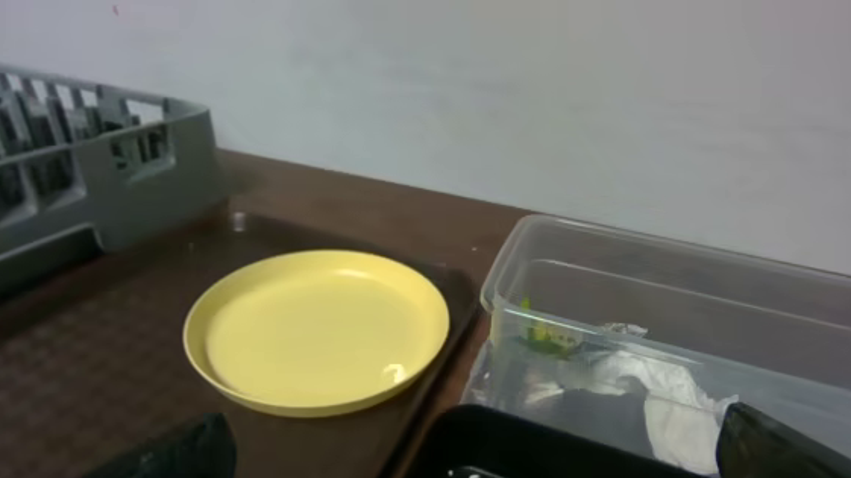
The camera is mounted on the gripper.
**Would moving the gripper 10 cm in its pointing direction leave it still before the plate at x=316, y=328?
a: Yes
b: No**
a

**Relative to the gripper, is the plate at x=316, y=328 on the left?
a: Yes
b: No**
a

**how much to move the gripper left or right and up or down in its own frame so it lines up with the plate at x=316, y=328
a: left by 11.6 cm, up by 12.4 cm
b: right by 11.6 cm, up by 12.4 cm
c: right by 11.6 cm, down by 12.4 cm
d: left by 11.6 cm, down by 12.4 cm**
d

